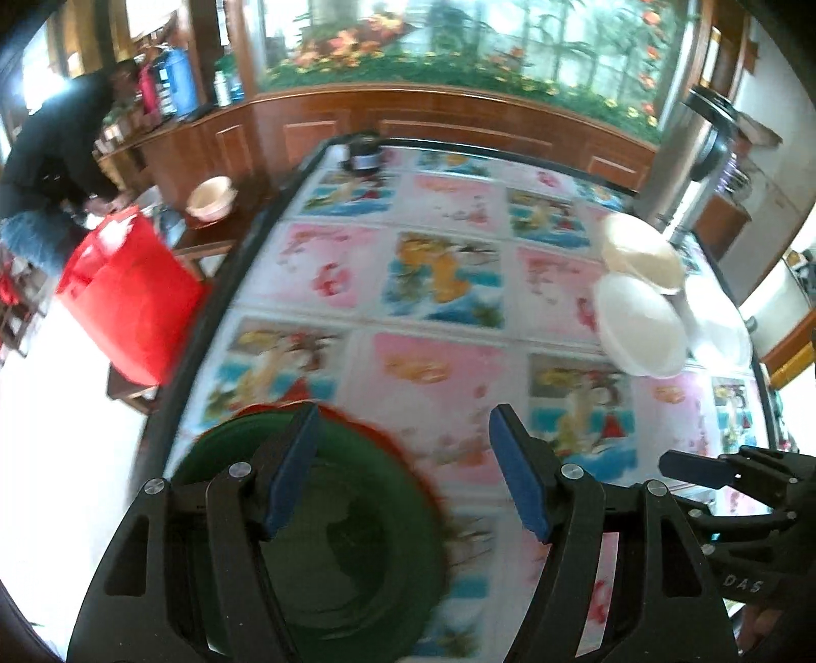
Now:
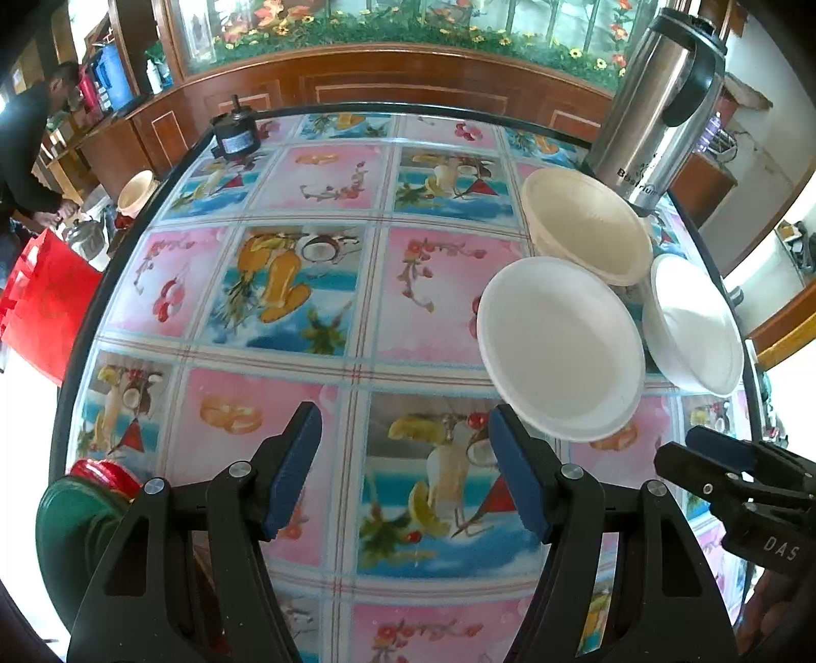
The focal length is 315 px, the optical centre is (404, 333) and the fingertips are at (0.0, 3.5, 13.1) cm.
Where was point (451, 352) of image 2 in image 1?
[571, 331]
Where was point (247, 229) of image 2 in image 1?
[401, 233]
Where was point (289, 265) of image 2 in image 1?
[448, 265]
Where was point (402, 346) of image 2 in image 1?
[540, 325]
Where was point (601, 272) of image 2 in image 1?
[657, 286]
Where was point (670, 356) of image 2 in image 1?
[700, 342]
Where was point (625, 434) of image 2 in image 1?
[676, 394]
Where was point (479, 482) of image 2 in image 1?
[598, 416]
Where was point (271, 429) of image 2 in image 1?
[459, 380]
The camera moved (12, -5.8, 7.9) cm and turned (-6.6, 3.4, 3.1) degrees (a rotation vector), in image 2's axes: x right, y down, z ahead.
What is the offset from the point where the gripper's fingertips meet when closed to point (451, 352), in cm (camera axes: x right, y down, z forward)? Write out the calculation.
Match in image 1: (571, 331)
Lens distortion: too large to triangulate
Estimated depth ≈ 22.1 cm
Right of the camera = (x − centre x) × depth / focal length = (451 − 404) × 22.1 / 315 = 3.3 cm
Down from the camera = (y − centre y) × depth / focal length = (352 − 333) × 22.1 / 315 = 1.3 cm
Offset = (right, down, depth) − fingertips = (3.3, 1.3, 22.1) − (0.0, 3.5, 13.1) = (3.3, -2.2, 9.0) cm
Would the fingertips close on that exact spot? no
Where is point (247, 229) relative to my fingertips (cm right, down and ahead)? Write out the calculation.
Match in image 1: (401, 233)
Lens distortion: too large to triangulate
Estimated depth ≈ 26.8 cm
Right of the camera ≈ -15.3 cm
Down from the camera ≈ -10.1 cm
Offset = (right, down, depth) − fingertips = (-15.3, -10.1, 26.8) − (0.0, 3.5, 13.1) = (-15.3, -13.6, 13.7) cm
Would the fingertips close on that exact spot? no
